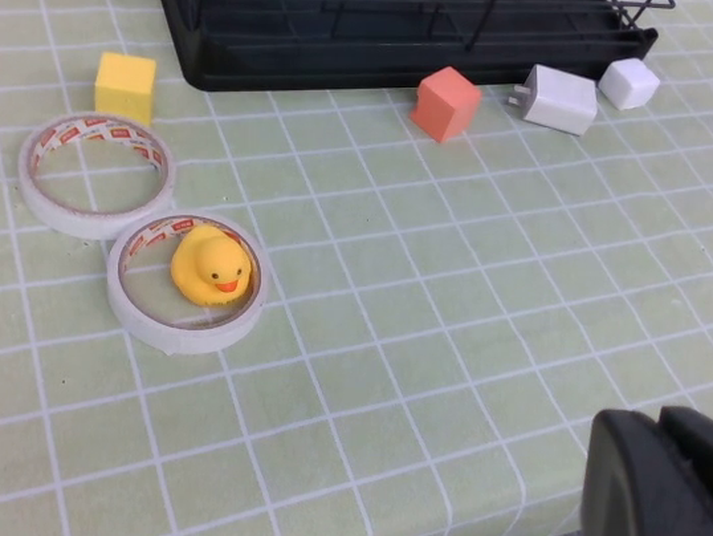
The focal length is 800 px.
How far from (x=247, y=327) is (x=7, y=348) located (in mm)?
128

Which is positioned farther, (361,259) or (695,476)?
(361,259)

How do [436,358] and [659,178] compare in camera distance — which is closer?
[436,358]

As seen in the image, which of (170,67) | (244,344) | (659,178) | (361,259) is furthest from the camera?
(659,178)

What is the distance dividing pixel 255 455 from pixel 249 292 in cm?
10.1

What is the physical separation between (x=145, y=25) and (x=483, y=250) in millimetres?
309

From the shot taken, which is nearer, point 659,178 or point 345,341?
point 345,341

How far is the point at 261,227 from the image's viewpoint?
0.523 metres

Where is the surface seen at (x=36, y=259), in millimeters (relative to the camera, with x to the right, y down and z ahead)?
(-186, -5, 464)

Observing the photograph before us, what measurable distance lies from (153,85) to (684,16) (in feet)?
1.915

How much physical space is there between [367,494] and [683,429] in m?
0.346

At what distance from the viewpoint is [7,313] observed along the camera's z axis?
439mm

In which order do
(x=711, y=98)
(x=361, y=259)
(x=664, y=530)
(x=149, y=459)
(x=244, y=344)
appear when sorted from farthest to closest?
1. (x=711, y=98)
2. (x=361, y=259)
3. (x=244, y=344)
4. (x=149, y=459)
5. (x=664, y=530)

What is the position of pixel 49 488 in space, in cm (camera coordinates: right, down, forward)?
(-14.9, 10.8, 39.0)

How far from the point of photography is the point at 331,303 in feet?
1.644

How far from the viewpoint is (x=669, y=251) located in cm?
61.4

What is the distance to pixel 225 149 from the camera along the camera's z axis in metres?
0.556

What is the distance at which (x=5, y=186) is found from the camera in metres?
0.490

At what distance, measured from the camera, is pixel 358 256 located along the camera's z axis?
529mm

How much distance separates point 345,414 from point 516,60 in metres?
0.362

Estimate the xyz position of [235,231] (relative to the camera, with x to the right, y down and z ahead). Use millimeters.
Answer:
(-75, -22, 490)

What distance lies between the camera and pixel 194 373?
17.59 inches

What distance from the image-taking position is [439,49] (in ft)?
2.081
